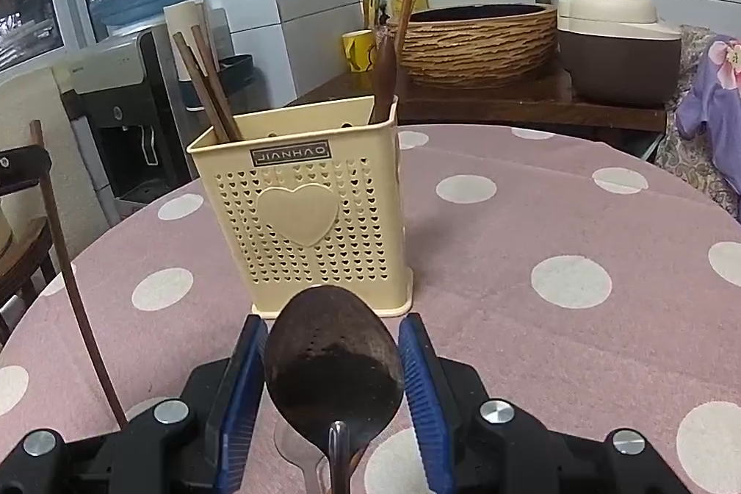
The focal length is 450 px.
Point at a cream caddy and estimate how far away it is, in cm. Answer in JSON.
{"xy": [305, 215], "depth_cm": 30.8}
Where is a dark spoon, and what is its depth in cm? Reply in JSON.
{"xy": [333, 373], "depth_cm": 10.8}
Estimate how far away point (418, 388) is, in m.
0.10
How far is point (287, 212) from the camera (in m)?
0.31
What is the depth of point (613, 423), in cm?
21.0
